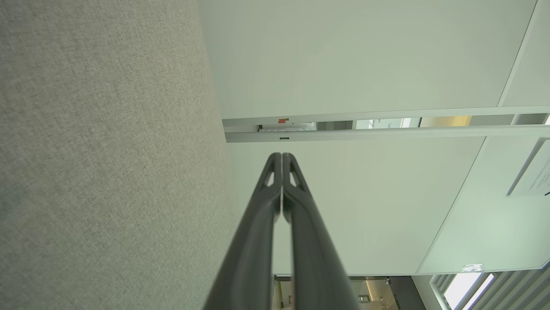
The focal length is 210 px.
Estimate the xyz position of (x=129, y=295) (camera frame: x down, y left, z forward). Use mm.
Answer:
(134, 131, 178)

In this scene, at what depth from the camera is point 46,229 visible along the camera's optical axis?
4.68 inches

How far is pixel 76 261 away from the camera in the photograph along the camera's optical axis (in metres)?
0.135

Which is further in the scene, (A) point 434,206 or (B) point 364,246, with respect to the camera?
(B) point 364,246

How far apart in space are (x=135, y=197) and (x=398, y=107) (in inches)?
31.33

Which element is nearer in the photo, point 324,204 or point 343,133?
point 343,133

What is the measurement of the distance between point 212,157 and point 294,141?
0.482 meters

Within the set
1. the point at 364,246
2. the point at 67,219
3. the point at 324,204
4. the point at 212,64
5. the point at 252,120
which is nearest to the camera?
the point at 67,219

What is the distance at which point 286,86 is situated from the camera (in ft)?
2.291

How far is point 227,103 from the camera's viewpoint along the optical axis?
737 mm

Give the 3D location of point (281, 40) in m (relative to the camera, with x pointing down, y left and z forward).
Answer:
(-0.323, -0.017, 0.628)

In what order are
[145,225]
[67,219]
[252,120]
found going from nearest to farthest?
[67,219]
[145,225]
[252,120]

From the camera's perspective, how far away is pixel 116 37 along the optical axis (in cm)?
17.0

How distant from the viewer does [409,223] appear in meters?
1.069

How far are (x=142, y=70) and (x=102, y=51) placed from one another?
1.71 inches

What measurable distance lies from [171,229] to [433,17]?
2.709ft

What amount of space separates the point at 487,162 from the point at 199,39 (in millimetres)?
1202

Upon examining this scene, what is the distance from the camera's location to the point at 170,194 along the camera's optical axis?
0.787ft

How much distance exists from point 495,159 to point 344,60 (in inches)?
32.77

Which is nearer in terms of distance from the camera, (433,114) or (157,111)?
(157,111)

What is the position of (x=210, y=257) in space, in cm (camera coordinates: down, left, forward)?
(18.1, 10.7, 33.8)

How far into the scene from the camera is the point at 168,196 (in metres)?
0.237

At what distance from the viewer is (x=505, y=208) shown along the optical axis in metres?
1.008
